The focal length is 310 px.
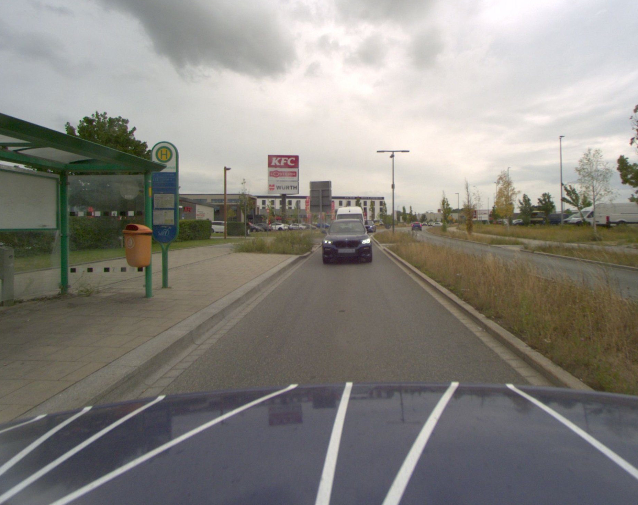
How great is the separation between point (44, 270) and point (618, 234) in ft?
111

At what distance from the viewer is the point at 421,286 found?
25.6 feet

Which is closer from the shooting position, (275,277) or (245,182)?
(275,277)

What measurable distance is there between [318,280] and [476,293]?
15.2 ft

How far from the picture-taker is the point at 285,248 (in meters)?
14.2

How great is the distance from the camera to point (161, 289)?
741 cm

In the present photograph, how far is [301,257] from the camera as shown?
14.1m

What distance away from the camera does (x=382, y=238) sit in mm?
23825

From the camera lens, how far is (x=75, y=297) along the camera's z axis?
658 cm

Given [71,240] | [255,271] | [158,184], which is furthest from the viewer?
[158,184]

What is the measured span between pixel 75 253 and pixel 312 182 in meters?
24.6

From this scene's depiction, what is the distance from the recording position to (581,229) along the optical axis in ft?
95.0

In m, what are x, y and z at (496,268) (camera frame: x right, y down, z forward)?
(4.74, 0.44, 7.94)

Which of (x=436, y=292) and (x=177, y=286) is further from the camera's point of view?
(x=177, y=286)

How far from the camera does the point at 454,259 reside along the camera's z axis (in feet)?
33.1

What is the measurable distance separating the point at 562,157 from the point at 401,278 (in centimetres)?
3622

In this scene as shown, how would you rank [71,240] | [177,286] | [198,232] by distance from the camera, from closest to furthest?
[177,286], [71,240], [198,232]

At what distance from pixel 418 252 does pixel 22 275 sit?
11.9m

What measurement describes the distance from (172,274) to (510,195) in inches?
1416

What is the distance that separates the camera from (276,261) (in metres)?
12.3

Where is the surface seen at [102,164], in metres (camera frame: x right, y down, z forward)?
(-2.98, -1.25, 4.60)

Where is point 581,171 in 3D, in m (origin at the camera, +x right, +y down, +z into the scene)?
(19.04, -5.82, 20.39)
